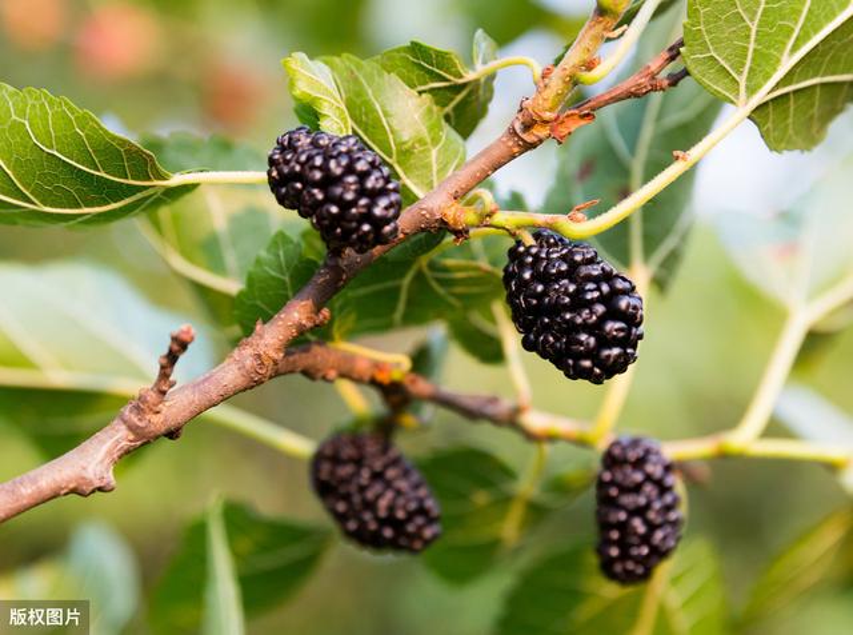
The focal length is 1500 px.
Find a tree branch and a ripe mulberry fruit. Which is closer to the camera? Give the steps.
Tree branch: at (428, 391), depth ~ 24.3 cm
Ripe mulberry fruit: at (573, 307), depth ~ 19.0 cm
Compare the depths: 19.0 < 24.3
Closer: ripe mulberry fruit
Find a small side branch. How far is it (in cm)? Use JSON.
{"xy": [623, 91], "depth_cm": 19.5}
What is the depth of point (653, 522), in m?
0.230
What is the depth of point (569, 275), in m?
0.191
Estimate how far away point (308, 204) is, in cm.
18.5
